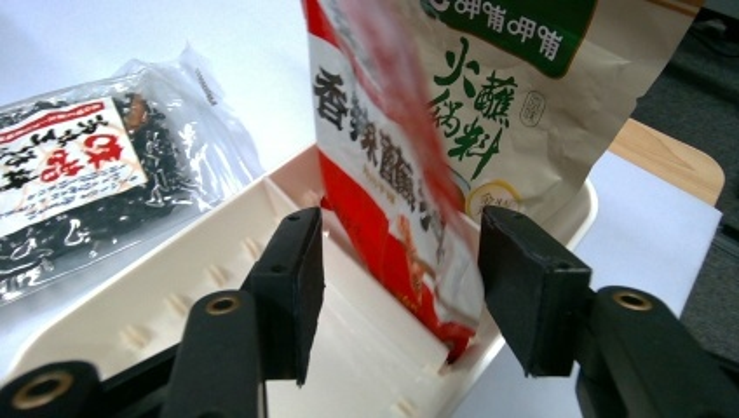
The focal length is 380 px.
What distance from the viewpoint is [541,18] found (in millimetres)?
135

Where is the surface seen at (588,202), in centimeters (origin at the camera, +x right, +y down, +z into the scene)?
(9.1, -0.3, 15.7)

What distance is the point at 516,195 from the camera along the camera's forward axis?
0.591 feet

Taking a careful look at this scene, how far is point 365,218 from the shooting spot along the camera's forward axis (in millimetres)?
191

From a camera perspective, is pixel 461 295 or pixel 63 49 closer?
pixel 461 295

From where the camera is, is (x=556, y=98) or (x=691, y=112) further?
(x=691, y=112)

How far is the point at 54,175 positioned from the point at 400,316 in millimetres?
238

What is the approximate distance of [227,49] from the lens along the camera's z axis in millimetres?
354

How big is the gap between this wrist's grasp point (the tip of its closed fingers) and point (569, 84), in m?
0.088

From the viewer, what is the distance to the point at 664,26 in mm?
107

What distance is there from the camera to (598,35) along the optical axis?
0.402ft

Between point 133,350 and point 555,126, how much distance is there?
0.767 feet

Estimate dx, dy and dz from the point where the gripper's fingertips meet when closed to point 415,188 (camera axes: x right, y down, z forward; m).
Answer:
(0.008, -0.014, 0.021)

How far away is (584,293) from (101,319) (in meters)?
0.203

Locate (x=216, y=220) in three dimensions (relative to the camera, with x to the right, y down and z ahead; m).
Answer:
(-0.080, 0.006, 0.200)

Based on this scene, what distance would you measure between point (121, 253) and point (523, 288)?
0.778 ft

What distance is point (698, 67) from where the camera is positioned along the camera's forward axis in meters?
1.428

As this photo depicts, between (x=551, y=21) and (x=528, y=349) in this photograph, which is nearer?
(x=528, y=349)

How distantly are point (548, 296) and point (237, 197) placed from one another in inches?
6.66

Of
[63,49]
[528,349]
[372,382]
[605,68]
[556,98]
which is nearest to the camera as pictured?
[528,349]

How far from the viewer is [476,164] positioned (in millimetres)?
190

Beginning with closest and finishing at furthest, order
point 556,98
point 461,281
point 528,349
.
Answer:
point 528,349, point 461,281, point 556,98

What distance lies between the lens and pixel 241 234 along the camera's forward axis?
21.9cm

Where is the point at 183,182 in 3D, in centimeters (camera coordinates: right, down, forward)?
(-12.5, -1.8, 25.5)

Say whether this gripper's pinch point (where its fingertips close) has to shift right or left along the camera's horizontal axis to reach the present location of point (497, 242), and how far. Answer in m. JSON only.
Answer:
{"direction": "right", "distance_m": 0.021}

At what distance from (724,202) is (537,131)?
53.07 inches

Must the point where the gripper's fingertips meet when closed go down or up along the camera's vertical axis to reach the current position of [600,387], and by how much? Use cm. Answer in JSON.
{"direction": "down", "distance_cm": 2.4}
